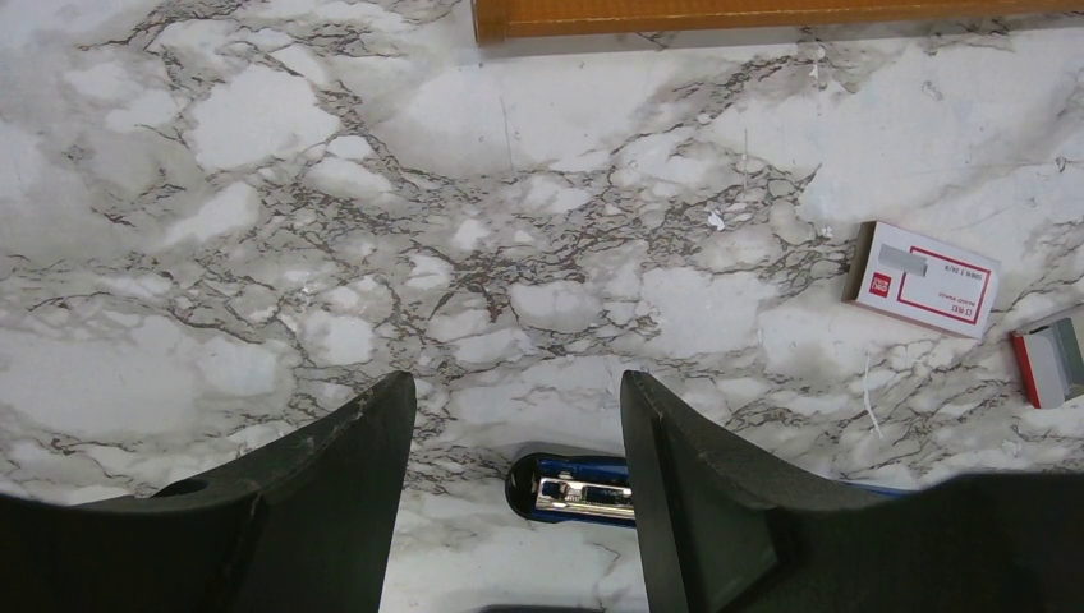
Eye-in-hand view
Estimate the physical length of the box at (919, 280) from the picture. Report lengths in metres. 0.068
